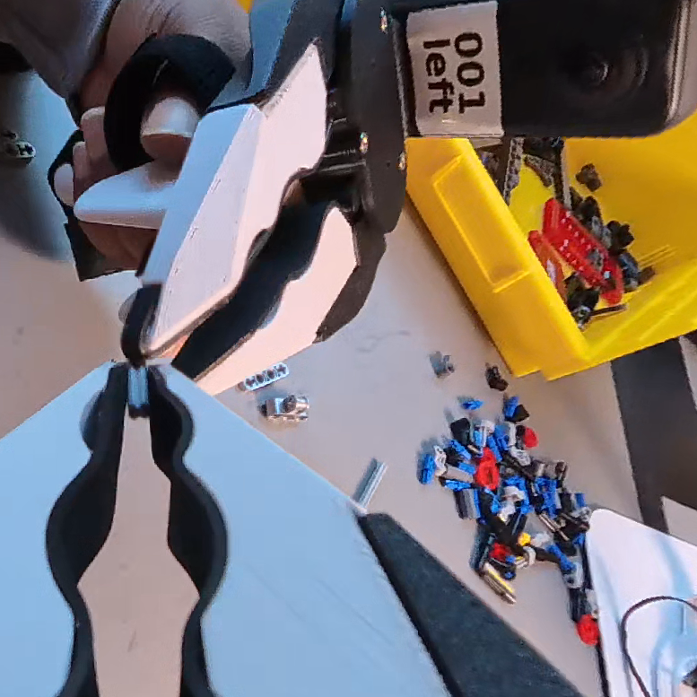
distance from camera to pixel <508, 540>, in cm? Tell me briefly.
From the lens, pixel <508, 540> is about 41.7 cm away.

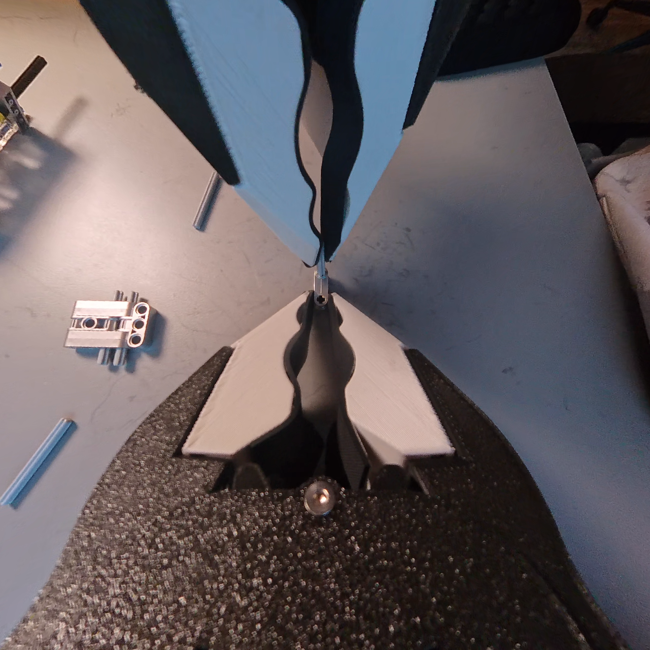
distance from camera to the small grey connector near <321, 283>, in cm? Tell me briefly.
From the lens, the small grey connector near <321, 283> is about 15.1 cm away.

